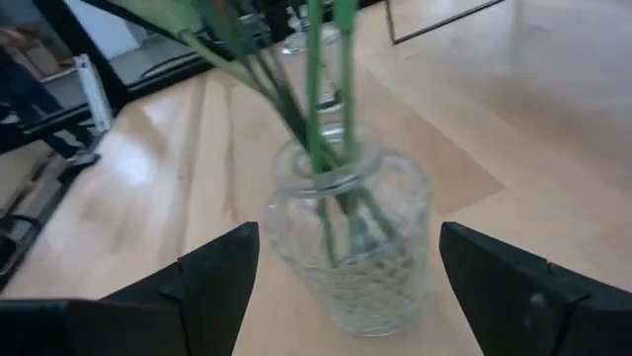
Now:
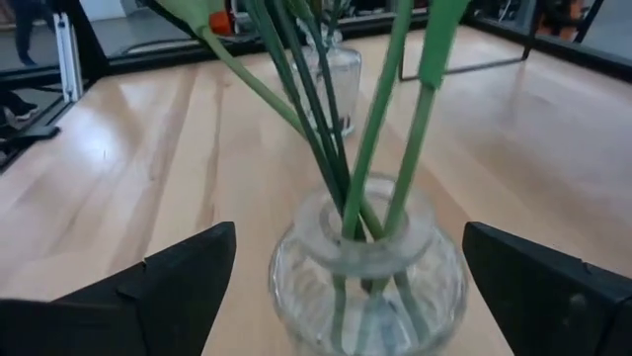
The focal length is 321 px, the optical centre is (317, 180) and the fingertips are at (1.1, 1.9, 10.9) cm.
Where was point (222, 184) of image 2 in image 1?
[240, 172]
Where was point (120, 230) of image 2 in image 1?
[162, 224]
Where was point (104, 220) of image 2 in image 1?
[146, 219]
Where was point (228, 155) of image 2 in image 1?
[242, 145]
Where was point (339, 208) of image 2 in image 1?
[307, 152]
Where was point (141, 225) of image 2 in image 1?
[178, 217]
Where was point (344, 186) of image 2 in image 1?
[304, 132]
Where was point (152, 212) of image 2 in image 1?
[185, 206]
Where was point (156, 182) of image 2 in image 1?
[184, 181]
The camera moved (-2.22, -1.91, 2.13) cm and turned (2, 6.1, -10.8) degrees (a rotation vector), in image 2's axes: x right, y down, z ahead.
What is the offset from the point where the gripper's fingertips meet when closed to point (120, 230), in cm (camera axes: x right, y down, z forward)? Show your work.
In image 1: (162, 224)
Lens distortion: small
With the camera's turn undone = (162, 224) rotated by (-2, -6.1, 10.8) degrees = (110, 203)
Parallax in y = 203 − 230 = -27 px
Pixels from centre = 203 − 180 = 23 px
Depth = (focal length × move down − pixels from centre × move ahead) / parallax = (321 × (-1.91) − 23 × 2.13) / (-27) = (-613.11 − 48.99) / (-27) = -662.1 / (-27) = 24.5 cm
Right of the camera ≈ -15.2 cm
Down from the camera ≈ 3.9 cm
Offset = (right, down, depth) − fingertips = (-15.2, 3.9, 24.5) − (1.1, 1.9, 10.9) = (-16.3, 2.0, 13.6) cm
If I closed now, would that point be between the fingertips? no
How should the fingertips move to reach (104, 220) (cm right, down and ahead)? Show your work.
In image 1: (146, 219)
Lens distortion: small
With the camera's turn undone = (146, 219) rotated by (-2, -6.1, 10.8) degrees = (93, 195)
Parallax in y = 195 − 220 = -25 px
Pixels from centre = 195 − 180 = 15 px
Depth = (focal length × move down − pixels from centre × move ahead) / parallax = (321 × (-1.91) − 15 × 2.13) / (-25) = (-613.11 − 31.95) / (-25) = -645.06 / (-25) = 25.8 cm
Right of the camera ≈ -17.4 cm
Down from the camera ≈ 3.2 cm
Offset = (right, down, depth) − fingertips = (-17.4, 3.2, 25.8) − (1.1, 1.9, 10.9) = (-18.5, 1.3, 14.9) cm
If I closed now, would that point be between the fingertips? no
